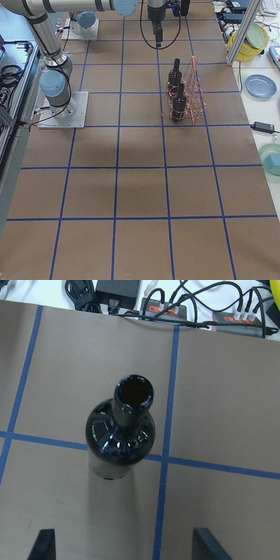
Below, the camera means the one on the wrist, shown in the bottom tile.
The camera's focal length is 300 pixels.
- What's the image-vertical offset of the wine bottle near column 121, row 437 from the gripper's line in the wrist camera, in m? Tell me briefly.
- Target offset 0.044m up.
- How far in front of the end effector tip, along its axis, is the wine bottle near column 121, row 437, in m? Tell me briefly.
- Around 0.113m to go.
